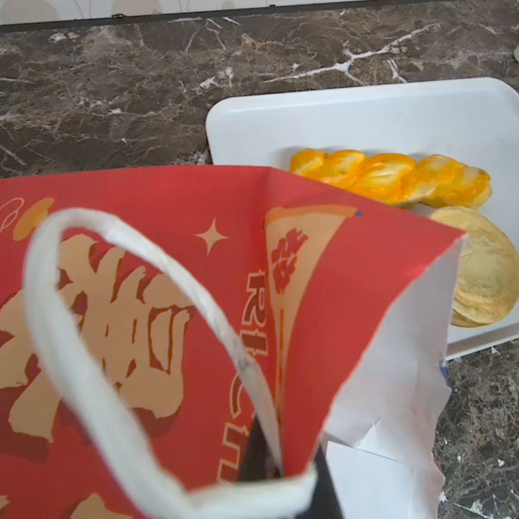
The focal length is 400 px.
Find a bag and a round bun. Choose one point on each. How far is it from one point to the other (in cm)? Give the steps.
Bag: pixel (1, 415), depth ≈ 13.9 cm
Round bun: pixel (487, 293), depth ≈ 30.4 cm
Difference in the image plane ≈ 25.3 cm
Depth difference = 30.4 − 13.9 = 16.5 cm
Total distance = √(difference in the image plane² + depth difference²) = √(25.3² + 16.5²) = 30.2 cm
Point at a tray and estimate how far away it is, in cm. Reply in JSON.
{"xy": [467, 119], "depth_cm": 46.4}
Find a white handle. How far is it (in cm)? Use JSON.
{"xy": [224, 504], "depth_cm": 6.6}
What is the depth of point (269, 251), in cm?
12.6
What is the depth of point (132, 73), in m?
0.409
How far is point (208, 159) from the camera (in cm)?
37.9
